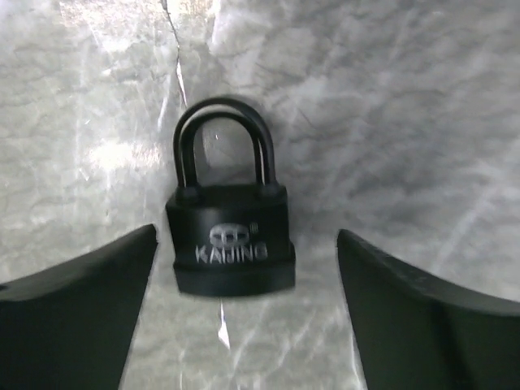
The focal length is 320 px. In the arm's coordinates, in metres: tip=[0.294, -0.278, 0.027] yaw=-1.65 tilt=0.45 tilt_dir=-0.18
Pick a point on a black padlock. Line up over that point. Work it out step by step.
Black padlock: pixel (233, 247)
Spot straight below the gripper: (246, 234)
Error right in the image ≈ -0.005 m
Error up in the image ≈ 0.003 m
Image right, in the arm's axes = (cos(yaw), sin(yaw)) = (cos(-1.65), sin(-1.65)) = (-0.079, -0.997)
Image up, in the arm's axes = (-sin(yaw), cos(yaw)) = (0.997, -0.079)
Move = error right · image right + error up · image up = -0.005 · (-0.079, -0.997) + 0.003 · (0.997, -0.079) = (0.003, 0.005) m
Goal = tip + move = (0.294, -0.278) + (0.003, 0.005) = (0.297, -0.273) m
Distance to move = √(0.003² + 0.005²) = 0.006 m
Lined up before moving (within 0.02 m)? 0.006 < 0.02, so yes
